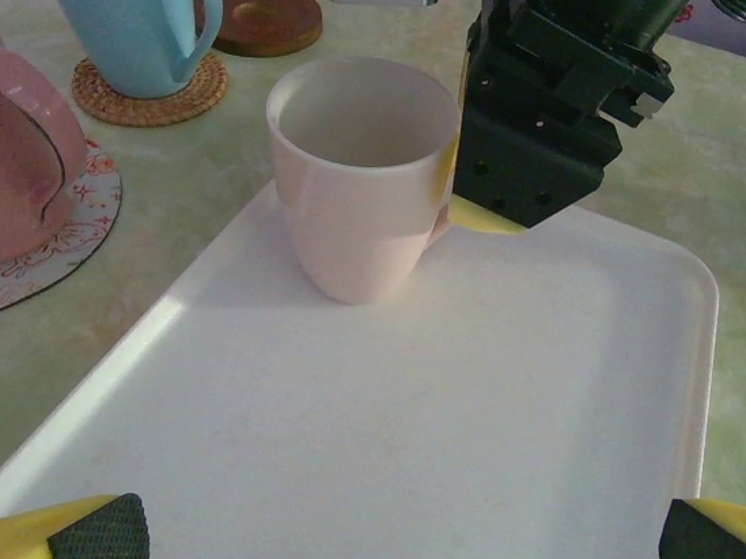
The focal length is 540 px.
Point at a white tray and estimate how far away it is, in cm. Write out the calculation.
Location: (445, 467)
Opposite edges: (60, 406), (701, 454)
Span in the image = √((701 - 60)² + (454 - 406)²) = 643 px
Real span ≈ 29.5 cm
Depth = focal length · real span / span in the image = 540 · 29.5 / 643 = 24.8 cm
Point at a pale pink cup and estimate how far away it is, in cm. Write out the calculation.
Location: (363, 129)
Opposite edges: (363, 59), (363, 302)
Span in the image = 302 - 59 = 243 px
Real span ≈ 11.8 cm
Depth = focal length · real span / span in the image = 540 · 11.8 / 243 = 26.2 cm
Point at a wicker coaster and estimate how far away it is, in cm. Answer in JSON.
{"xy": [94, 95], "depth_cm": 36.9}
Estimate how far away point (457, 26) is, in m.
0.490
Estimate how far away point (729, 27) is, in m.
0.563
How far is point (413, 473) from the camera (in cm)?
24.1
